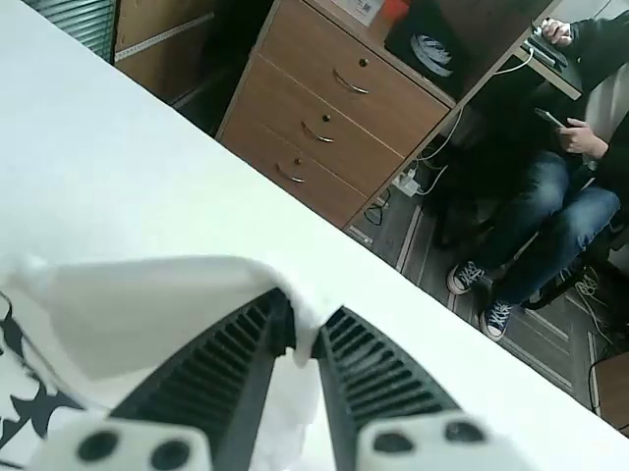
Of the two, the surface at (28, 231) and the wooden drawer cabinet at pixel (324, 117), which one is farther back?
wooden drawer cabinet at pixel (324, 117)
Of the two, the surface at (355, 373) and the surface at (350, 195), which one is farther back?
surface at (350, 195)
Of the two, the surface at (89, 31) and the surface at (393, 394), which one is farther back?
surface at (89, 31)
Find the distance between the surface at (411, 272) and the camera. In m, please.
1.58
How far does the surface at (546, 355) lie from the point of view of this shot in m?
1.67
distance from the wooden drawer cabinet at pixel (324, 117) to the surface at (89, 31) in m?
0.78
